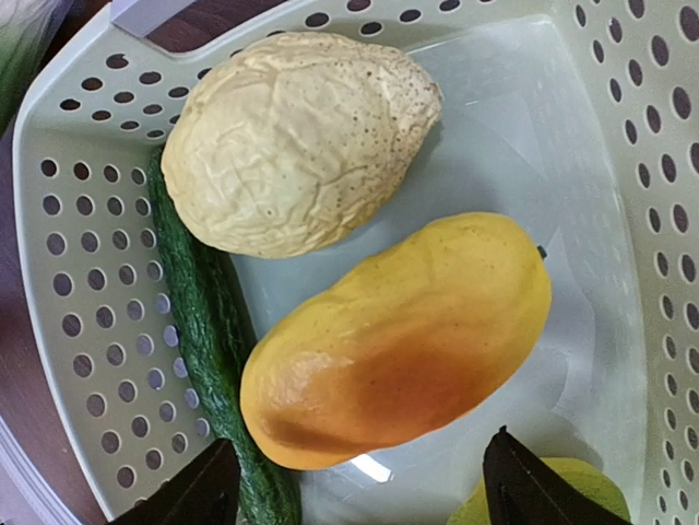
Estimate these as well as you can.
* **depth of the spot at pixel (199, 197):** 8.9cm.
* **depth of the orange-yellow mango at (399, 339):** 8.5cm.
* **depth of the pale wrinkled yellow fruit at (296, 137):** 8.0cm.
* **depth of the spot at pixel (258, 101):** 7.8cm.
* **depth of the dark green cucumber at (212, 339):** 13.4cm.
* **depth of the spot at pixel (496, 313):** 8.1cm.
